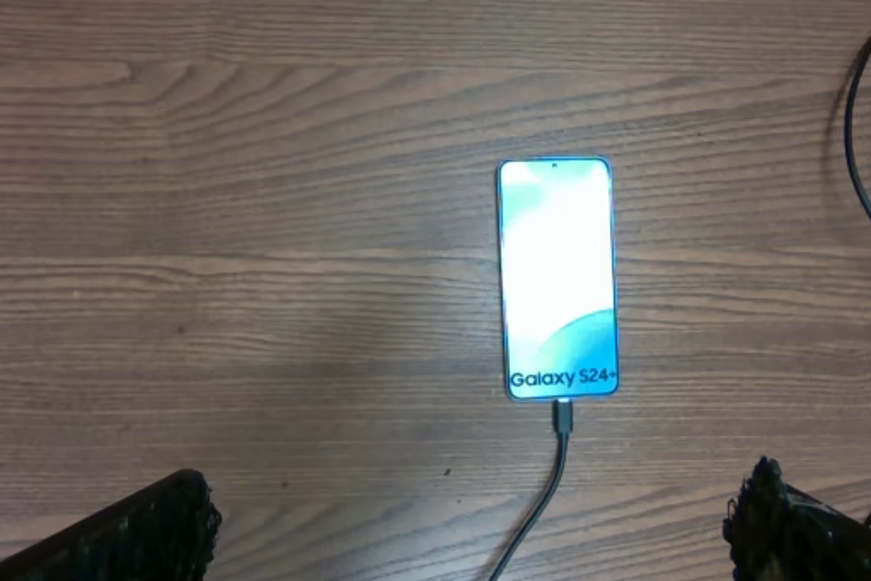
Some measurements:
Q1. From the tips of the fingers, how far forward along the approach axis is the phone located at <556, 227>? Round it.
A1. Approximately 28 centimeters.

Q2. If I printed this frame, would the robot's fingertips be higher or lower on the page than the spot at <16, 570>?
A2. Higher.

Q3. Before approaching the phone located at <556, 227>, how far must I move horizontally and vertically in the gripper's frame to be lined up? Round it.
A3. Right: 5 centimeters and down: 4 centimeters.

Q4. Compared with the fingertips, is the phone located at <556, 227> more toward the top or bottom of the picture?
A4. Top.

